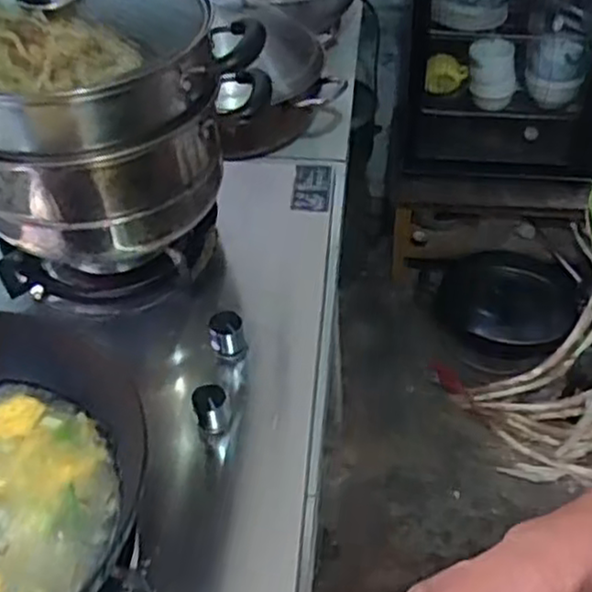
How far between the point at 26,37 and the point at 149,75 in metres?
0.109

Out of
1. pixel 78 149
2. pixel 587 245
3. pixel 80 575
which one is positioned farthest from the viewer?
pixel 587 245

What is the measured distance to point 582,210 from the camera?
1727mm

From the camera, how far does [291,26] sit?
1151mm

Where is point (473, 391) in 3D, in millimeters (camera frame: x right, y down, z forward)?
(434, 232, 1688)

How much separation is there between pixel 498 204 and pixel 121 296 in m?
1.218

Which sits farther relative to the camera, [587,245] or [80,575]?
[587,245]

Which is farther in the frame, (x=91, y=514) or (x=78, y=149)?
(x=78, y=149)

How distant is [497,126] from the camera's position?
1.684 m

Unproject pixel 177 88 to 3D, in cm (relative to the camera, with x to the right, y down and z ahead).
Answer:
(-10.1, -18.1, 65.0)

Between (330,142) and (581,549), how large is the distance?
0.850 metres

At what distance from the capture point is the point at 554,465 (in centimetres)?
156.8

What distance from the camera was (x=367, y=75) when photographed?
1790mm

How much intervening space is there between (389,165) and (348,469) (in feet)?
2.398

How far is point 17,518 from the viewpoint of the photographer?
53.4cm

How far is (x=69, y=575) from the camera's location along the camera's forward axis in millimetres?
506

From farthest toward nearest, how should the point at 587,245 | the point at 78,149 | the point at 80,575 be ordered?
the point at 587,245, the point at 78,149, the point at 80,575

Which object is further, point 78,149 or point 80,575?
point 78,149

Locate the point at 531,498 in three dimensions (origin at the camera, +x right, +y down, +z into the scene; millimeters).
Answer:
(529, 452, 1539)

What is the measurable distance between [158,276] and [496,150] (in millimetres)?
1156

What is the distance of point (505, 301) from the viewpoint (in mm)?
1828

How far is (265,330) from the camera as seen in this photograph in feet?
2.830

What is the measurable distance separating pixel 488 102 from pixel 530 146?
5.66 inches
